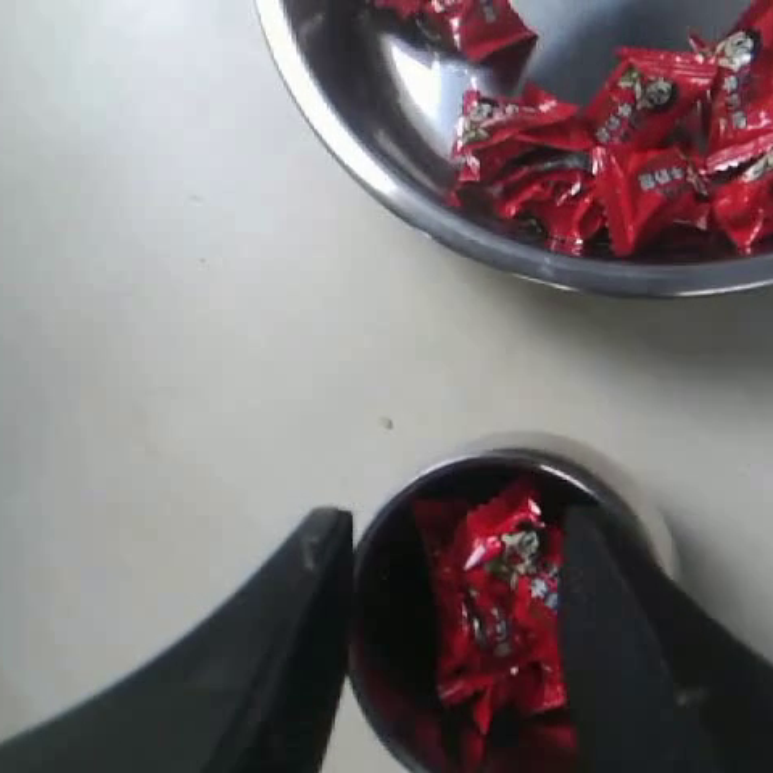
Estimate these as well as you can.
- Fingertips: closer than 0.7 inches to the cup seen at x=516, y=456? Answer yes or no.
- no
